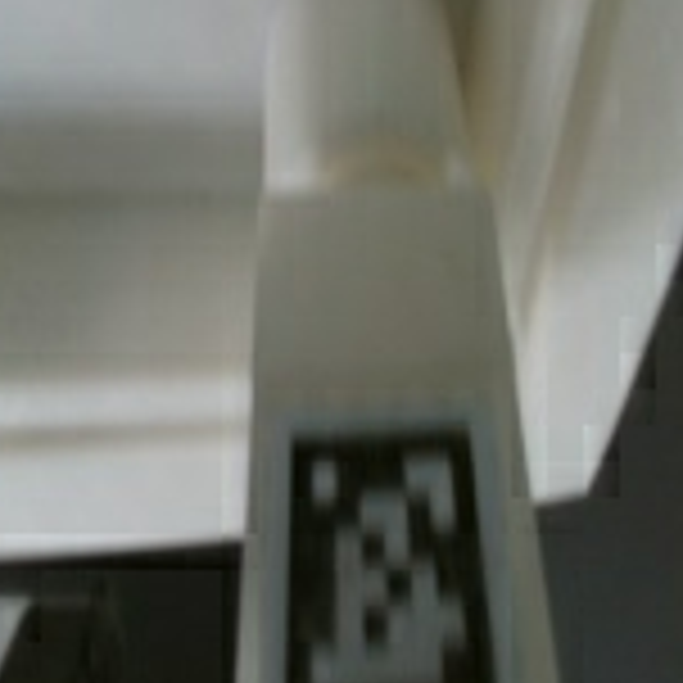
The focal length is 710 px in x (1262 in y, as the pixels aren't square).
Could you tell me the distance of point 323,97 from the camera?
10.4cm

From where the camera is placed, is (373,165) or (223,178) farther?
(223,178)

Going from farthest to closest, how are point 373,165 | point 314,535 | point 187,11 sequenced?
1. point 187,11
2. point 373,165
3. point 314,535

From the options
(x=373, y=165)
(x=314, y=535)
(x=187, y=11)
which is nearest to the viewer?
(x=314, y=535)

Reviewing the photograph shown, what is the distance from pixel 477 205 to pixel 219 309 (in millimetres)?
55

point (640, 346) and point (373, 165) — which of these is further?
point (640, 346)

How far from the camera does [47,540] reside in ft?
0.466

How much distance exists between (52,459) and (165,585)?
85mm

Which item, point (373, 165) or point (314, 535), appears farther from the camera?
point (373, 165)

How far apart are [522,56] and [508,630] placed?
48 millimetres

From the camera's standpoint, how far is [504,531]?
7.7cm

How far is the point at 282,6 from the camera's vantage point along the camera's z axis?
0.117m

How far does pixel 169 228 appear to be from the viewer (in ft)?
0.448

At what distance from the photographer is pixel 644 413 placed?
7.33 inches

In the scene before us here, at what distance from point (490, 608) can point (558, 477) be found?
0.247 feet

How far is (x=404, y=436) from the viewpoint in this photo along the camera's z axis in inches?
3.21

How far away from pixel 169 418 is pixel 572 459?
0.077 metres

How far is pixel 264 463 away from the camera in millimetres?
81

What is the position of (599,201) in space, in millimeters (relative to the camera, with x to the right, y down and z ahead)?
(39, -12, 107)

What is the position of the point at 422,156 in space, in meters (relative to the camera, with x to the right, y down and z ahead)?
(0.011, -0.015, 0.099)

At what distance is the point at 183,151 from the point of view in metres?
0.133

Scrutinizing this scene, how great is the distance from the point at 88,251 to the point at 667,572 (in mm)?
188

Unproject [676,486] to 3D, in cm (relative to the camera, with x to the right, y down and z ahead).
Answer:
(9.7, 2.4, 20.5)
